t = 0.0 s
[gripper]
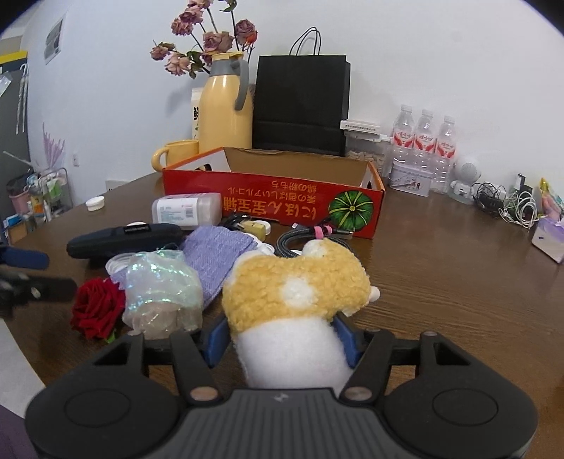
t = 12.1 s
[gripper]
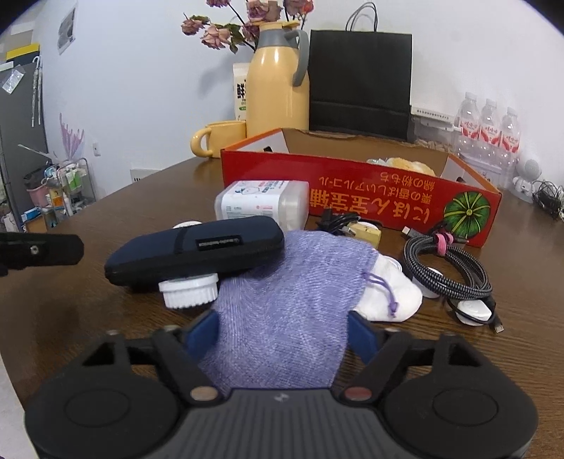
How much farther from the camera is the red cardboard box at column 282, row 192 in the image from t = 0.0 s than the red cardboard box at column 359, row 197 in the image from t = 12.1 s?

7.7 cm

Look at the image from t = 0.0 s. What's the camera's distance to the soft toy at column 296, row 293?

~12.5 cm

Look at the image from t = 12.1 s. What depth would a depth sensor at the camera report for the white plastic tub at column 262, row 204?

~23.1 cm

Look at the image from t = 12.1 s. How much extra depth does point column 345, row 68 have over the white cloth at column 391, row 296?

~33.2 cm

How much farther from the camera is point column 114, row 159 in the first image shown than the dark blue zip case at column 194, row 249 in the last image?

92.9 cm

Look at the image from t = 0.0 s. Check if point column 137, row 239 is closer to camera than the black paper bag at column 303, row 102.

yes

